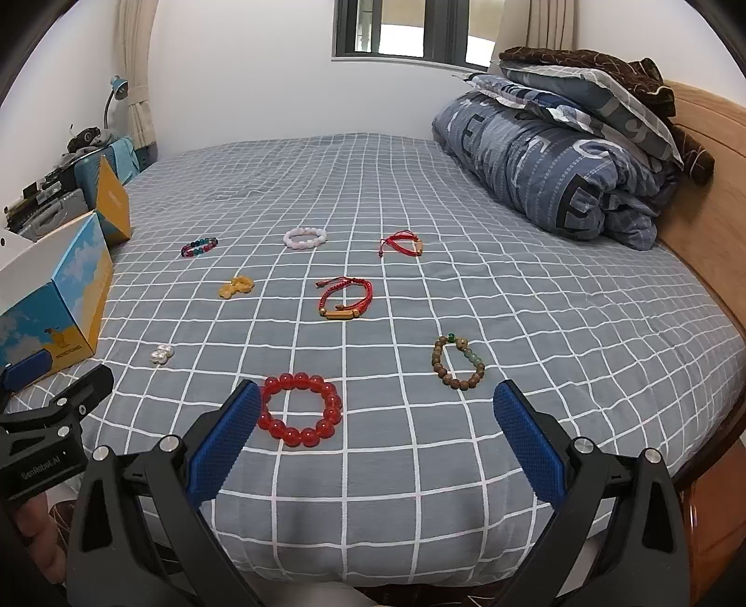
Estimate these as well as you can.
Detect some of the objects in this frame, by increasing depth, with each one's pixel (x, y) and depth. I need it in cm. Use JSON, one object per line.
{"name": "red bead bracelet", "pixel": [310, 437], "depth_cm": 18.9}
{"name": "white pearl hair clip", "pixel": [163, 352], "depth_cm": 23.4}
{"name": "brown bead bracelet", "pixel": [461, 343], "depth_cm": 27.8}
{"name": "red string bracelet", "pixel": [341, 312], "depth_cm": 30.5}
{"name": "folded blue quilt", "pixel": [569, 182], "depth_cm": 42.7}
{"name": "multicolored bead bracelet", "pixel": [202, 245], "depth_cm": 43.3}
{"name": "white pearl hair clip", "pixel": [321, 234], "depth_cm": 44.9}
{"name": "red string bracelet", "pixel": [404, 234], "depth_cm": 45.9}

